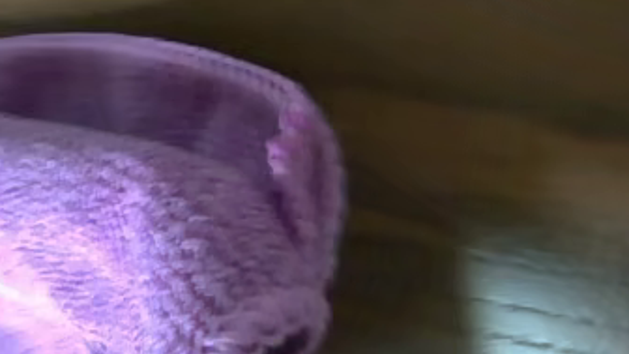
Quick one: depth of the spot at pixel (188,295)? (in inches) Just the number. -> 3.6
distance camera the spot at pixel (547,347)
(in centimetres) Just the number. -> 10.4
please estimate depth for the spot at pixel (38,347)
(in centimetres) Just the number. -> 15.7
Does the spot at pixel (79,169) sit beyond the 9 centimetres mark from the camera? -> yes
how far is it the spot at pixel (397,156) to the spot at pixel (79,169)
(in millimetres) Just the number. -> 60
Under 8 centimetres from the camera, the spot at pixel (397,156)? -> no
